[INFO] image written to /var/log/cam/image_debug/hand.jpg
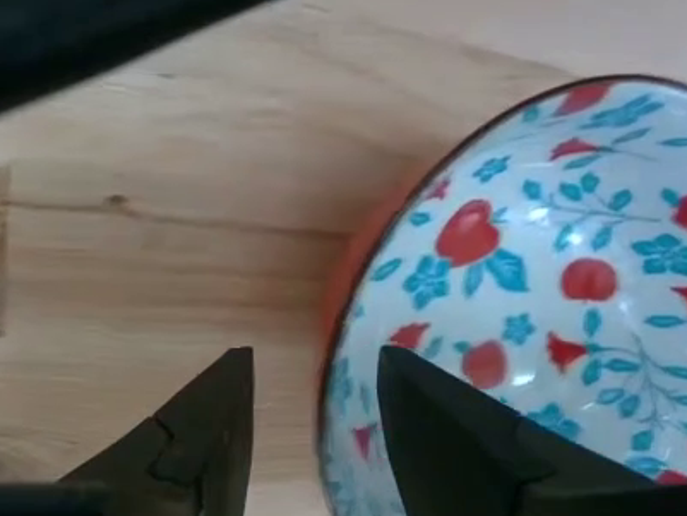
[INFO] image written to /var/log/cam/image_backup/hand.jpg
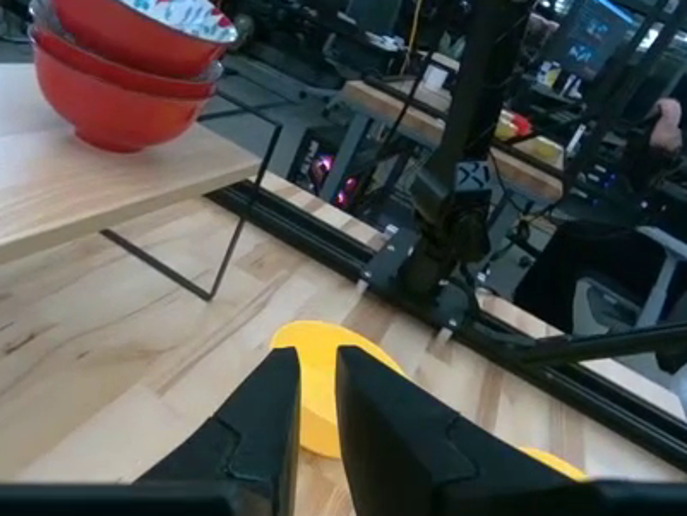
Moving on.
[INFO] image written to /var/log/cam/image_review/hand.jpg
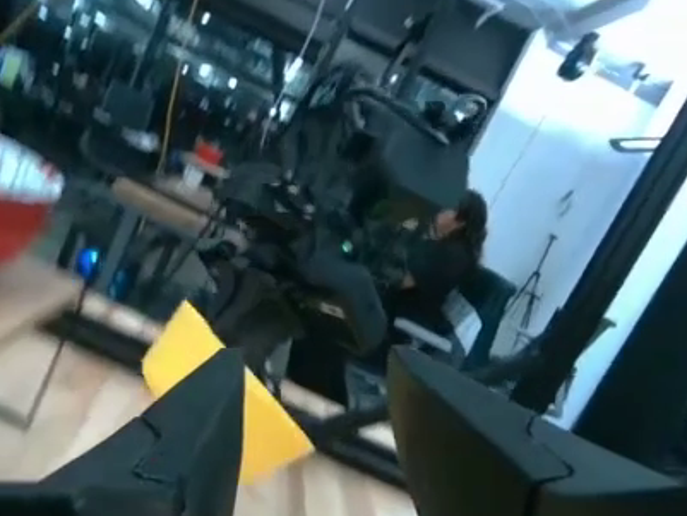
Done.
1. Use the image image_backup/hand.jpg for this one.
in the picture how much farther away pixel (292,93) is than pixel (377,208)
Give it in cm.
About 185.6 centimeters further away.
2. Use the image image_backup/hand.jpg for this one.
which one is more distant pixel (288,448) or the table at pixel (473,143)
The table at pixel (473,143), it's more distant.
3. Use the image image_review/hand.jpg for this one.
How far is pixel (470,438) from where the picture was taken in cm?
Maybe 7.4 centimeters.
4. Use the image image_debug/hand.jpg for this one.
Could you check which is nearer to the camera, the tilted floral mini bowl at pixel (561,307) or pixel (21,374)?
Should be pixel (21,374).
